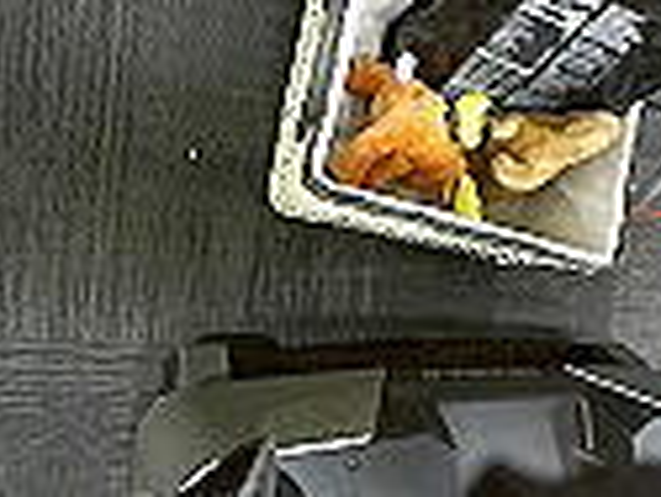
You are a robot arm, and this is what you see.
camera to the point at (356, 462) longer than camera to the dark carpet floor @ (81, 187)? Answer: No
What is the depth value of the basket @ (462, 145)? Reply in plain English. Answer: That's 58.3 cm.
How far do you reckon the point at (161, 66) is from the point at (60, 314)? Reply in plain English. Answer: I'd say 30.2 cm.
